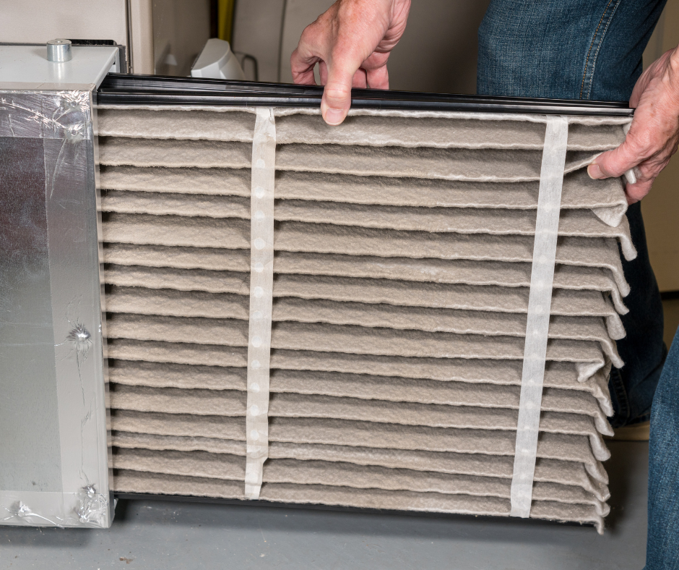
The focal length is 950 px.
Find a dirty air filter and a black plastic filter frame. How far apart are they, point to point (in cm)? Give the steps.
Dirty air filter: at (362, 299), depth: about 96.9 cm
Black plastic filter frame: at (313, 95), depth: about 93.0 cm
Gap across the image: about 20.5 cm
Depth gap = 96.9 - 93.0 = 3.9 cm
Straight-line distance = sqrt(gap across the image^2 + depth gap^2) = sqrt(20.5^2 + 3.9^2) = 20.9 cm
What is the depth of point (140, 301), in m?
0.984
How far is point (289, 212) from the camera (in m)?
0.945
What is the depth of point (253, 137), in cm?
91.8
